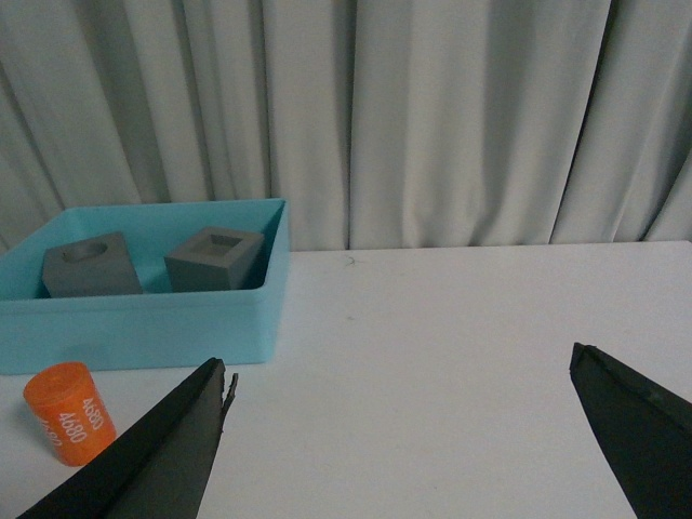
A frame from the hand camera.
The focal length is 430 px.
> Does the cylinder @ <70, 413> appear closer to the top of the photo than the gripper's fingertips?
No
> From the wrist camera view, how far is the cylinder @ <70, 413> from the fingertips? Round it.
Roughly 35 centimeters
